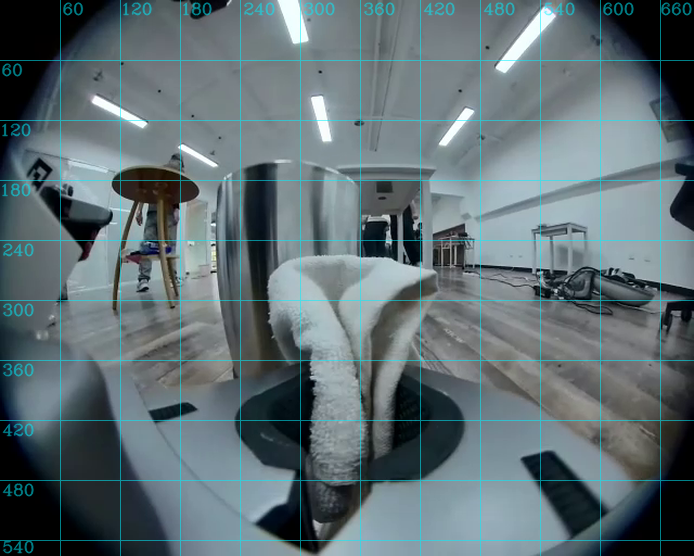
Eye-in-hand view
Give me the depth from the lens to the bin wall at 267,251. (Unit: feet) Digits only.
0.5
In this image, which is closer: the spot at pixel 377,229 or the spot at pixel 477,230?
spot at pixel 377,229
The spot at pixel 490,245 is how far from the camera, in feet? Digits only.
11.5
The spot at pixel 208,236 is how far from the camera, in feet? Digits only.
13.7
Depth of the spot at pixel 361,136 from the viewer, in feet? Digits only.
11.3
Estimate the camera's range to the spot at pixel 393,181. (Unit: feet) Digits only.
3.0
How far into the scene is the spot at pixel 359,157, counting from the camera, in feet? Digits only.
13.1
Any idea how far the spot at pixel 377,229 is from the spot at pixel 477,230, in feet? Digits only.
12.2
